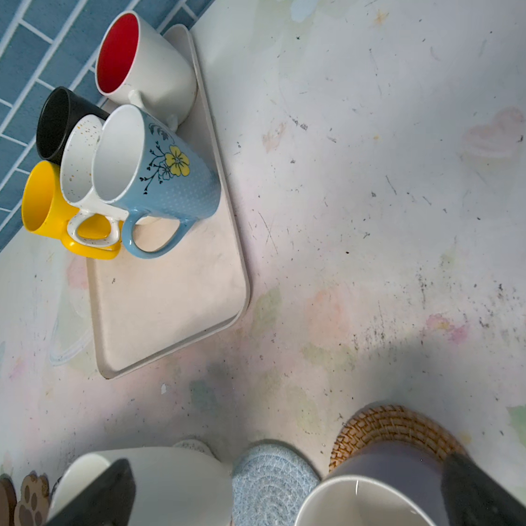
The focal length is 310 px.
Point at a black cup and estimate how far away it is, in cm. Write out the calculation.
Location: (67, 107)
Edge pixels: (44, 159), (83, 97)
Apparent size = sqrt((83 - 44)^2 + (159 - 97)^2) = 73 px
Real size ≈ 8.7 cm
Depth = focal length * real size / apparent size = 310 * 8.7 / 73 = 36.9 cm
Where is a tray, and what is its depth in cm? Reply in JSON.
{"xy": [163, 301], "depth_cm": 38.5}
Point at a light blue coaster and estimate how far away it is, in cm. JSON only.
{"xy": [275, 478], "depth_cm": 28.0}
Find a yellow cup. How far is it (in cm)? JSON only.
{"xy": [48, 224], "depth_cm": 35.6}
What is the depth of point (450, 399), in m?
0.220
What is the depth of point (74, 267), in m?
0.514
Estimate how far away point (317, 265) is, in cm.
28.4
